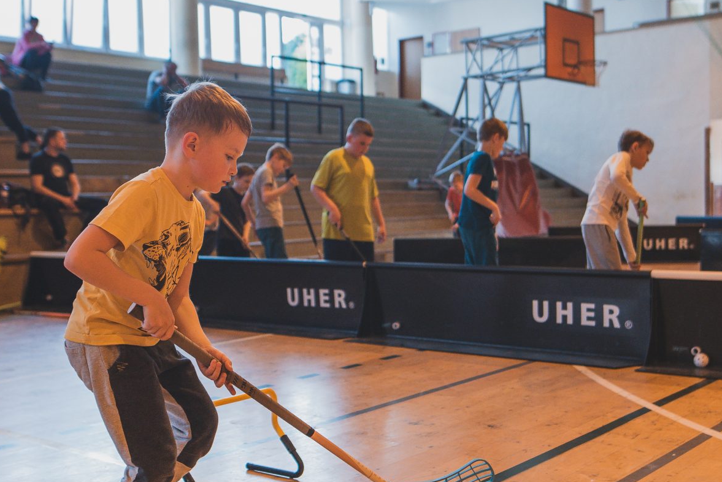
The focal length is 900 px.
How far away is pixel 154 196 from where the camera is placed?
2770mm

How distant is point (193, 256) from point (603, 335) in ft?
14.6

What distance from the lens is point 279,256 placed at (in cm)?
1005

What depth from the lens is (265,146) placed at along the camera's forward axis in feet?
54.5

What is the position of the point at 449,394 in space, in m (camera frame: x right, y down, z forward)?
(0.58, 1.01, 5.90)

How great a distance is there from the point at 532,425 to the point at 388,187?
43.0 feet

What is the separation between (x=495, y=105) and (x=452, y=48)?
4.95 meters

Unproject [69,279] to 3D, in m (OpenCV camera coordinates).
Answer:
(-3.47, 0.46, 10.74)

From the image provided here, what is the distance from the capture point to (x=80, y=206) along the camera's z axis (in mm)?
12195

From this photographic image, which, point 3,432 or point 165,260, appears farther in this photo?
point 3,432

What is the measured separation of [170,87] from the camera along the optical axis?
1640cm

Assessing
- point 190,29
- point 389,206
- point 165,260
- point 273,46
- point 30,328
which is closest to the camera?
point 165,260

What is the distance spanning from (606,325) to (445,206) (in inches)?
397

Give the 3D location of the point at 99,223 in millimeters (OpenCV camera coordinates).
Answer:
(-772, -51, 2672)

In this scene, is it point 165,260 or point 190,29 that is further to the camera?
point 190,29

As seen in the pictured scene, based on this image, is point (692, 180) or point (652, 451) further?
point (692, 180)

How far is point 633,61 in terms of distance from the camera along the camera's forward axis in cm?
1943

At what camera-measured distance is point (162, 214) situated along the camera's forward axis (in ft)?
9.18

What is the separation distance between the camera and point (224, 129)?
2784 mm

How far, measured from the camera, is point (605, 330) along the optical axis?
22.1 feet

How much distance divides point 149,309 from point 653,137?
59.9 ft

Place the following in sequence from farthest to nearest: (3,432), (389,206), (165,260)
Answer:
(389,206), (3,432), (165,260)

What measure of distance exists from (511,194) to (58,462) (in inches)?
272
